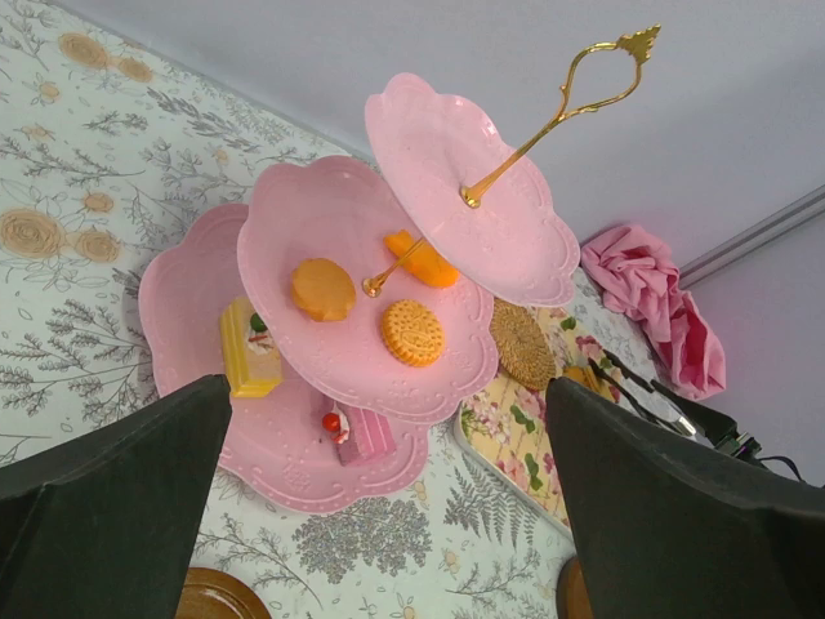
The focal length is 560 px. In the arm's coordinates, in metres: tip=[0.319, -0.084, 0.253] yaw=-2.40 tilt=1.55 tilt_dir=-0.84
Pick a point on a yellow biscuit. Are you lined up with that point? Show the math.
Yellow biscuit: pixel (414, 335)
Where the gripper would land if lowered vertically: (134, 574)
Offset right in the image ≈ 0.108 m
Offset up in the image ≈ 0.140 m
Image right, in the arm's axes = (cos(yaw), sin(yaw)) = (cos(-2.40), sin(-2.40)) = (-0.737, -0.675)
Image up, in the arm's axes = (-sin(yaw), cos(yaw)) = (0.675, -0.737)
Move = offset right * image right + offset up * image up = 0.108 * (-0.737, -0.675) + 0.140 * (0.675, -0.737) = (0.015, -0.176) m
Target = tip + move = (0.319, -0.084) + (0.015, -0.176) = (0.334, -0.260) m
Length of the move = sqrt(0.015^2 + (-0.176)^2) = 0.177 m
Lined up (within 0.02 m)? 0.177 >= 0.02, so no
